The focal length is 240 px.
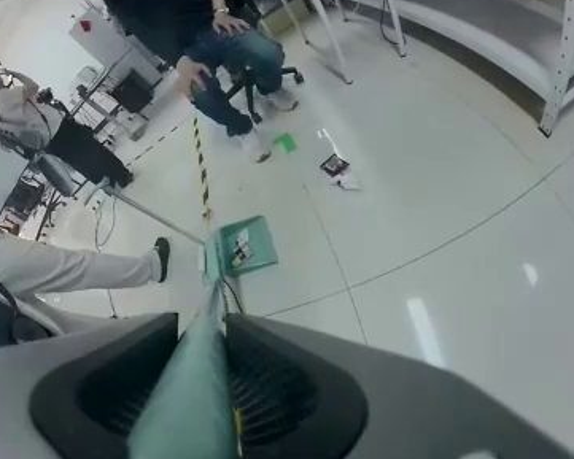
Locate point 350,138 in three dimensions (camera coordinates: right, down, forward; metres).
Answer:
(0.304, -0.401, 1.093)

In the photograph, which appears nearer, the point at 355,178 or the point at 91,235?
the point at 355,178

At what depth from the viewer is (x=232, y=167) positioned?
133.5cm

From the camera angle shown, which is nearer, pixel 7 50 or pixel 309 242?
pixel 309 242

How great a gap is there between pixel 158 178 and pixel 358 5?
206.0cm

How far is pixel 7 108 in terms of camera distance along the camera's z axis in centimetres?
78.5

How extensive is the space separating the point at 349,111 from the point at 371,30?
0.78 m

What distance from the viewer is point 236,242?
108.5 cm

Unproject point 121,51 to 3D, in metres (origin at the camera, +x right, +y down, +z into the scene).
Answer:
(-2.181, -2.576, 2.295)

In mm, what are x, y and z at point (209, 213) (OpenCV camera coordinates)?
(-415, -83, 1255)

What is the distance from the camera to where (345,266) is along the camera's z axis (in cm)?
88.3

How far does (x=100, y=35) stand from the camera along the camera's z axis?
1987 millimetres

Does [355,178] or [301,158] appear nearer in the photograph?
[355,178]

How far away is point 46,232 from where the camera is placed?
2553 millimetres

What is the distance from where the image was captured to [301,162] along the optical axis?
1.15 metres

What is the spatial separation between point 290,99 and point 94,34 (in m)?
3.24

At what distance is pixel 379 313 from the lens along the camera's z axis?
77.8 centimetres

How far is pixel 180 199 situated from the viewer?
4.645 feet

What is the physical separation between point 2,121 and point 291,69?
6.899ft

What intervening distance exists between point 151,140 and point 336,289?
2215 mm

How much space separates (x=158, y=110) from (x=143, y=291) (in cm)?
228.7
